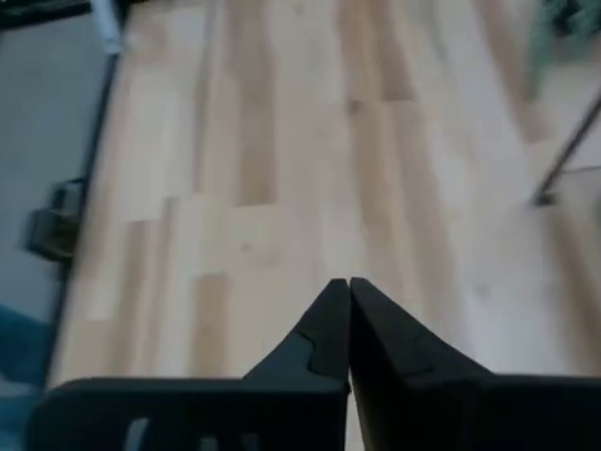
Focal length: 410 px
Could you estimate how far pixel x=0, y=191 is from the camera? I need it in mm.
About 1571 mm

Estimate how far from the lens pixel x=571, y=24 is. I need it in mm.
About 446 mm

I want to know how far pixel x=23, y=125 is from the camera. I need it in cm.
About 171.9 cm

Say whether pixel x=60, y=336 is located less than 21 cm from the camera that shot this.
No

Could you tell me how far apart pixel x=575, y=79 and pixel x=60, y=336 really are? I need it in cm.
About 62.6 cm

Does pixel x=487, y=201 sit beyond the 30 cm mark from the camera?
Yes

